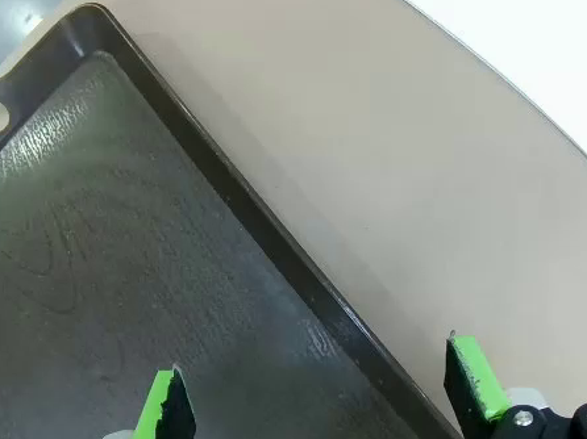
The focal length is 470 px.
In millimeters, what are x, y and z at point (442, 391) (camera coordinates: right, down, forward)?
(78, 90, 228)

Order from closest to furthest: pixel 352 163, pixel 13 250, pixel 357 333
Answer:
pixel 357 333 < pixel 352 163 < pixel 13 250

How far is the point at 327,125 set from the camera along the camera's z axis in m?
0.255

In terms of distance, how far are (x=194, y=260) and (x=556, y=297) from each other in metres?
0.199

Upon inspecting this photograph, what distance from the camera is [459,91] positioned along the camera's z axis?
24.7 centimetres

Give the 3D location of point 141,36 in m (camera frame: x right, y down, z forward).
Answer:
(-0.098, -0.118, 0.280)

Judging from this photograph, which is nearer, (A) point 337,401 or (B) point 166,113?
(A) point 337,401

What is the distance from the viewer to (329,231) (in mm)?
248

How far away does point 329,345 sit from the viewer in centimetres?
23.9

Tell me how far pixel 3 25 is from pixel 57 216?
1.621 metres

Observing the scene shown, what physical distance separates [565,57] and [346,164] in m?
0.150

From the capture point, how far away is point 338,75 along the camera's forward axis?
258 mm

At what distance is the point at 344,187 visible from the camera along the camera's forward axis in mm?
250

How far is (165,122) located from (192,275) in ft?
0.298

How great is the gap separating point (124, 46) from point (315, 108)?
0.130 metres

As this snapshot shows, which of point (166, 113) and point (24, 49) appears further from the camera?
point (24, 49)

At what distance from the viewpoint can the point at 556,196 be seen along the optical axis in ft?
0.761

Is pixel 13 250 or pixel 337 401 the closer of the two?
pixel 337 401

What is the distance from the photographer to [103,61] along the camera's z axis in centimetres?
28.2

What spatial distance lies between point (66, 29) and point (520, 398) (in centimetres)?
32.5

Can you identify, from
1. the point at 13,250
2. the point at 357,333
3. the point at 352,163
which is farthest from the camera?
the point at 13,250

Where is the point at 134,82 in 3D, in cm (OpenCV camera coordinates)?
(-9.8, -8.5, 27.5)

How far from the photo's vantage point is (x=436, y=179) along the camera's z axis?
0.243 metres
